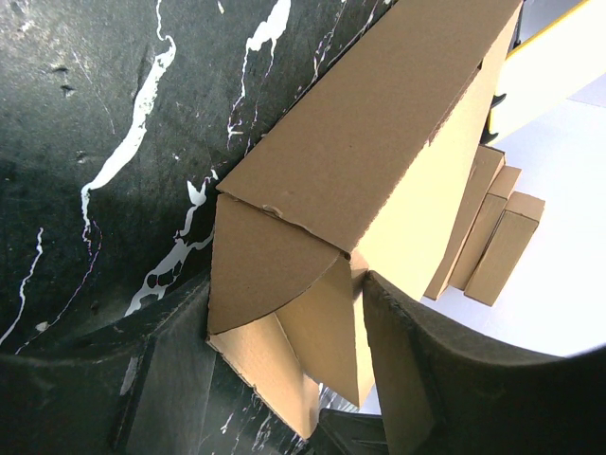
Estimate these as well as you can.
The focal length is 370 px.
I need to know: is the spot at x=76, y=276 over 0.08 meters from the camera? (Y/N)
Y

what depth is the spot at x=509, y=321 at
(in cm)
75.0 centimeters from the camera.

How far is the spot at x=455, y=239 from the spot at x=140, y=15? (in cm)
Best guess: 59.7 centimeters.

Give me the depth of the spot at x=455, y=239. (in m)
Close to 0.605 meters.

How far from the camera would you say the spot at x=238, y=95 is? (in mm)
Its depth is about 137 millimeters.

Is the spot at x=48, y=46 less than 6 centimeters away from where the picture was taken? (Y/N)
N

